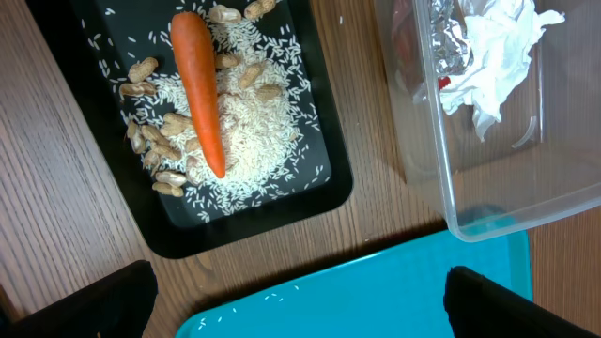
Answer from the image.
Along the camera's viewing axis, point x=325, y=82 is 10 in out.
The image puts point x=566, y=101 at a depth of 12 in.
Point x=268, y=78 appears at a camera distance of 11 in.
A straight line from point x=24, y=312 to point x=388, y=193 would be 15 in long.
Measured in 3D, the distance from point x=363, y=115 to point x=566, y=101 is 8 in.
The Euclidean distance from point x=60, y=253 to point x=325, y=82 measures 12 in.
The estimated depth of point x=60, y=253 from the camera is 11 in.
